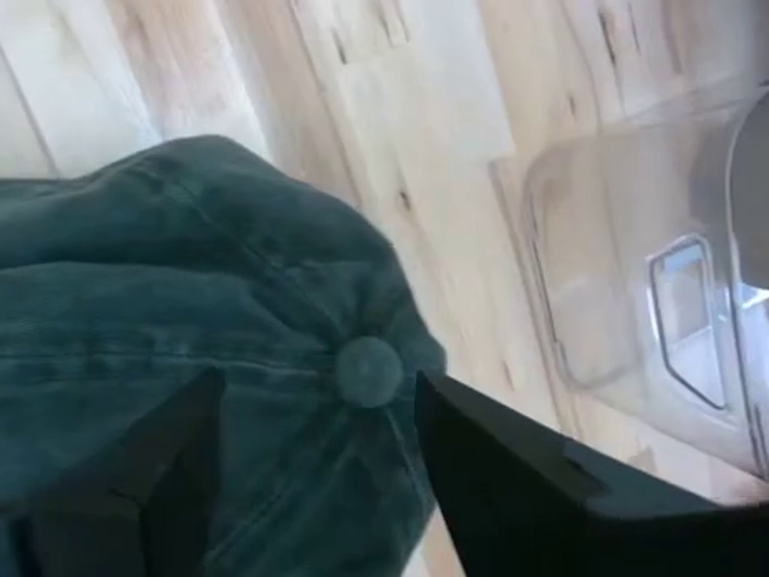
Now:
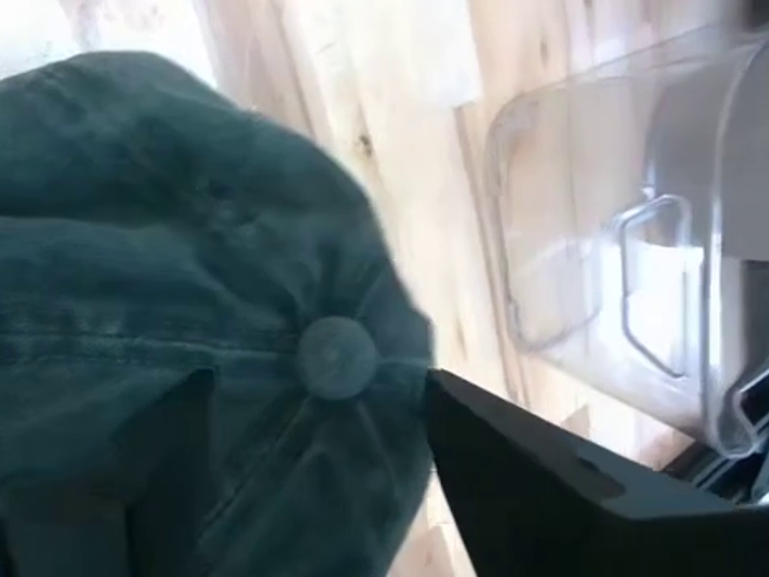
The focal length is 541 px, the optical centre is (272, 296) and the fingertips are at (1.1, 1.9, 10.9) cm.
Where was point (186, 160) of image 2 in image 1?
[244, 219]
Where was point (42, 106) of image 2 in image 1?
[134, 185]
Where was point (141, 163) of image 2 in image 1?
[209, 222]
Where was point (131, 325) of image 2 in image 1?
[198, 348]
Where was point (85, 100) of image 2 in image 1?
[166, 177]
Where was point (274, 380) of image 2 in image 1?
[315, 393]
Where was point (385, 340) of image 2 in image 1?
[409, 357]
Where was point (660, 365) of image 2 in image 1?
[702, 398]
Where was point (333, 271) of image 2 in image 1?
[365, 302]
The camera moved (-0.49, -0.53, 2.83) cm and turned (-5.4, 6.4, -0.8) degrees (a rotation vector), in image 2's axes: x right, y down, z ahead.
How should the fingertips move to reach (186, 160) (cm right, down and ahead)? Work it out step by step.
Same point in image 1: (244, 219)
Lens distortion: small
Without the rotation = (244, 219) rotated by (5.4, -6.4, 0.8) degrees = (183, 164)
Shift in y = 164 - 160 = 4 px, too small to triangulate
Depth ≈ 11.4 cm
Right of the camera = (x - centre x) · depth / focal length = (186 - 272) · 11.4 / 541 = -1.8 cm
Down from the camera = (y - centre y) · depth / focal length = (160 - 296) · 11.4 / 541 = -2.9 cm
Offset = (right, down, depth) - fingertips = (-1.8, -2.9, 11.4) - (1.1, 1.9, 10.9) = (-2.9, -4.8, 0.5) cm
Between the fingers? no
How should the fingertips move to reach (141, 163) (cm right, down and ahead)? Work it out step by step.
Same point in image 1: (209, 222)
Lens distortion: small
Without the rotation = (209, 222) rotated by (5.4, -6.4, 0.8) degrees = (146, 166)
Shift in x = 146 - 141 = 5 px, too small to triangulate
Depth ≈ 11.2 cm
Right of the camera = (x - centre x) · depth / focal length = (141 - 272) · 11.2 / 541 = -2.7 cm
Down from the camera = (y - centre y) · depth / focal length = (163 - 296) · 11.2 / 541 = -2.8 cm
Offset = (right, down, depth) - fingertips = (-2.7, -2.8, 11.2) - (1.1, 1.9, 10.9) = (-3.8, -4.7, 0.3) cm
Between the fingers? no
